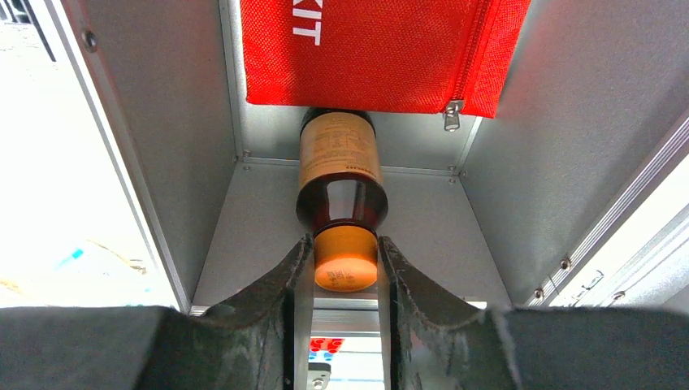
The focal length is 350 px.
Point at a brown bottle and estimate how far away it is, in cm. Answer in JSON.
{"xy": [343, 199], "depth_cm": 15.8}
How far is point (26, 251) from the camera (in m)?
0.285
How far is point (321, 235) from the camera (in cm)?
14.4
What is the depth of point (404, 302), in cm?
7.8
